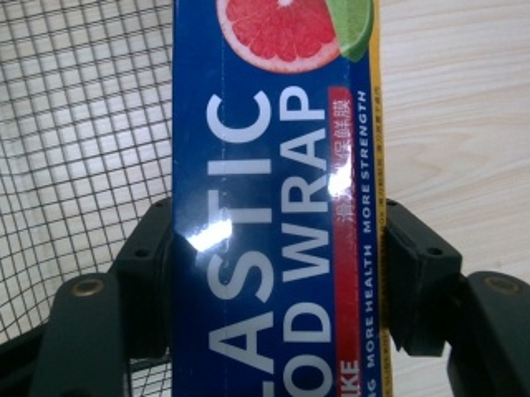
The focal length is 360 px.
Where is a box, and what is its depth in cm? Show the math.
Position in the image: (280, 334)
Edge pixels: (174, 198), (383, 198)
Span in the image = 383 - 174 = 209 px
Actual span ≈ 4.4 cm
Depth = focal length · actual span / span in the image = 360 · 4.4 / 209 = 7.6 cm
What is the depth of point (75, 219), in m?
0.261
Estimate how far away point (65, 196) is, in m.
0.259
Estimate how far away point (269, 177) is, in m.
0.075
